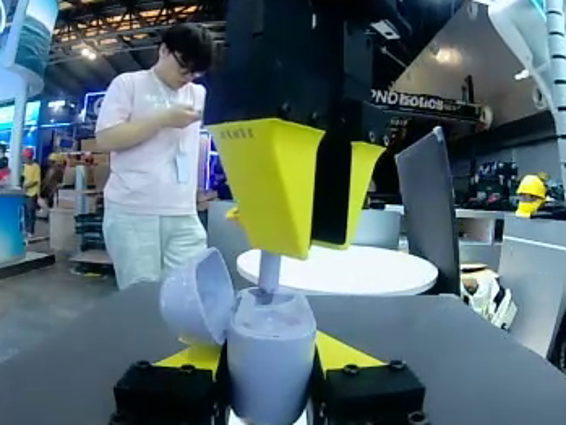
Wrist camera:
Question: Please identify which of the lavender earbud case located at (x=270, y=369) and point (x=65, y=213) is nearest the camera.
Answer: The lavender earbud case located at (x=270, y=369)

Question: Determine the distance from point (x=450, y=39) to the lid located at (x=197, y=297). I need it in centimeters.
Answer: 672.0 cm

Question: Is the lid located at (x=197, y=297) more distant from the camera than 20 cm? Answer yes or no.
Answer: No

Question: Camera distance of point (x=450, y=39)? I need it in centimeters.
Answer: 514.0 cm

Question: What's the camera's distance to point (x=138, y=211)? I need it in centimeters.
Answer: 106.4 cm

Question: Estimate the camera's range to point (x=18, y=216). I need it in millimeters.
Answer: 2603 mm

